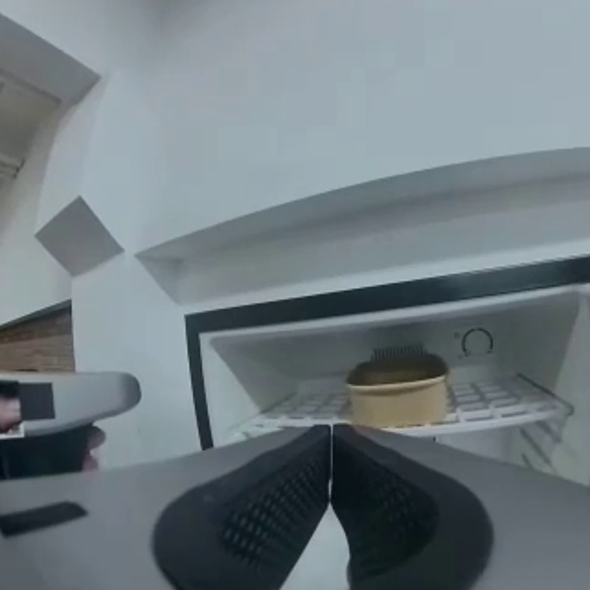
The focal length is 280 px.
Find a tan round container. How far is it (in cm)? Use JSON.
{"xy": [392, 392], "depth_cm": 25.5}
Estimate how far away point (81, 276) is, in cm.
76.3
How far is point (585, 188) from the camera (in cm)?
51.7
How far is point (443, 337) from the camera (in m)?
0.404
